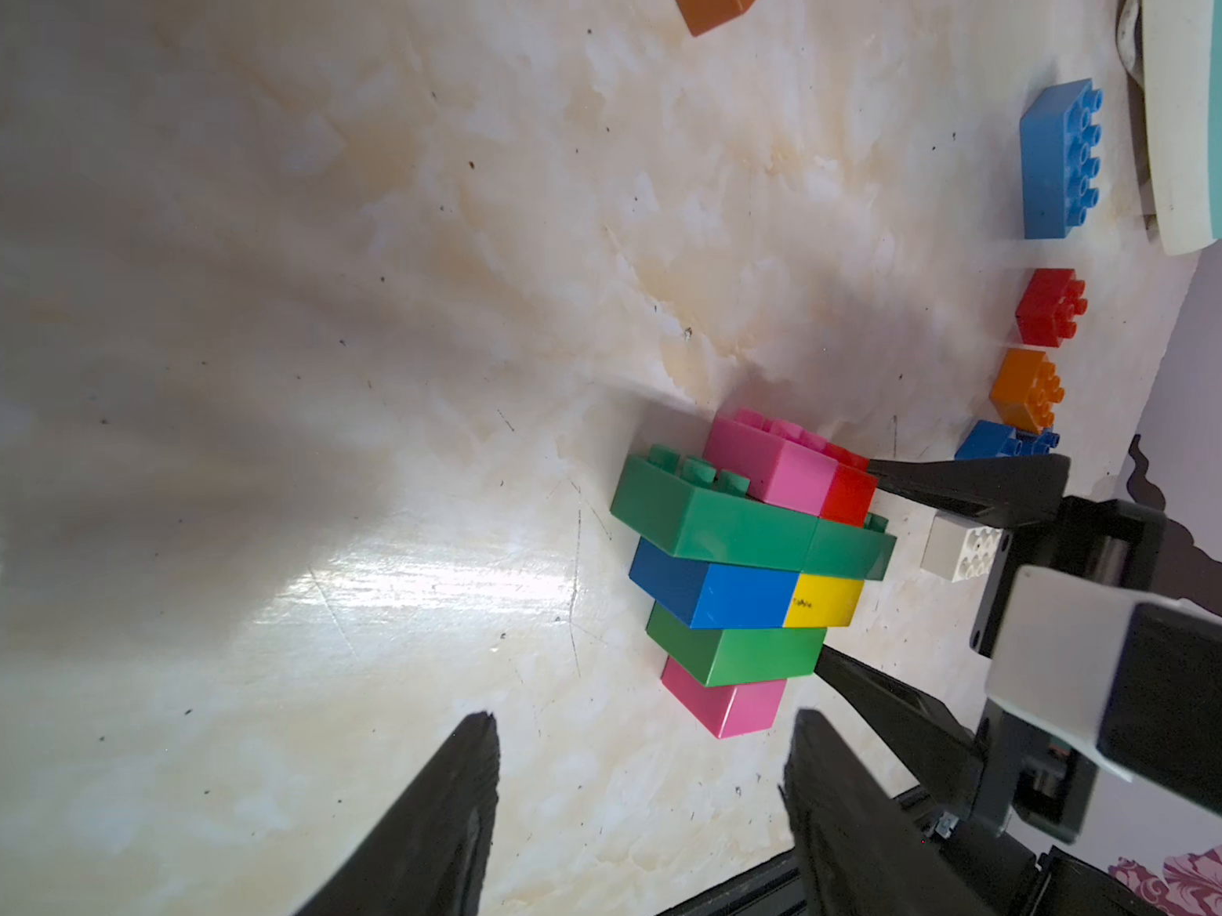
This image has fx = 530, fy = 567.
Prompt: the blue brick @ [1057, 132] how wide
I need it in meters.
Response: 0.042

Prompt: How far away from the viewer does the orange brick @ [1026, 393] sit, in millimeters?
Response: 308

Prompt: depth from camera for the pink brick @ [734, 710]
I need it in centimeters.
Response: 18.0

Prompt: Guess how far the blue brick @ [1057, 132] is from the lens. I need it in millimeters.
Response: 255

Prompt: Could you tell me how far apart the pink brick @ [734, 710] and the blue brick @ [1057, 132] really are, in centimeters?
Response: 29.4

